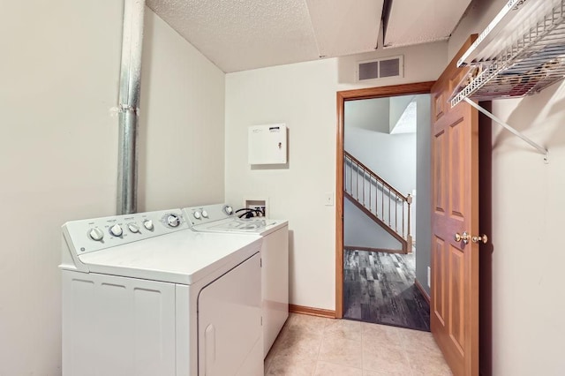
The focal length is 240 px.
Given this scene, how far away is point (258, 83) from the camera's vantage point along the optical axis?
8.00ft

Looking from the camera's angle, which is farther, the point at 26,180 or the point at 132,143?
the point at 132,143

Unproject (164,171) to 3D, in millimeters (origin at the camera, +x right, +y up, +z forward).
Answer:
(-880, 122, 1780)

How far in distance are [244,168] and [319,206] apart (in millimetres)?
868

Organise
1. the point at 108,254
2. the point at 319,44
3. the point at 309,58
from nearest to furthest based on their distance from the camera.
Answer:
the point at 108,254
the point at 319,44
the point at 309,58

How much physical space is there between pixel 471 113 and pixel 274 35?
1.50 meters

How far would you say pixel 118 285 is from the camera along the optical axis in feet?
2.93

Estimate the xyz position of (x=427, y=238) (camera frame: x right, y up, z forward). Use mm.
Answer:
(1583, -553, 2600)

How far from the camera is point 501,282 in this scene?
1.24m

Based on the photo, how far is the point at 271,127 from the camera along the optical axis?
7.51 ft

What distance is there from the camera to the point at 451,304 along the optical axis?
1.53 meters

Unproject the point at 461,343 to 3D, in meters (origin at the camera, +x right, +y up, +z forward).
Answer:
(1.04, -0.91, 1.39)

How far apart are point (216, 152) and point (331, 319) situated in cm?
193

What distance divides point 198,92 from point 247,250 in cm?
159

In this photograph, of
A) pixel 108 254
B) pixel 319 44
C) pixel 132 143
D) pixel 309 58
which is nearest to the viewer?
pixel 108 254

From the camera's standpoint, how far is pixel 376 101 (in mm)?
5230

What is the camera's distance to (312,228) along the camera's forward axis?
2.28 meters

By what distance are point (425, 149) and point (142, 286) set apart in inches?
113

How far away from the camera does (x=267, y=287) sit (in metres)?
1.66

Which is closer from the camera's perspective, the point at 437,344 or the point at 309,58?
the point at 437,344

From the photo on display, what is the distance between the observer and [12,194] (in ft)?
3.28

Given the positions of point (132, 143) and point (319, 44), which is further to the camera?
point (319, 44)

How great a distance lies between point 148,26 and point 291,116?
1.30 meters
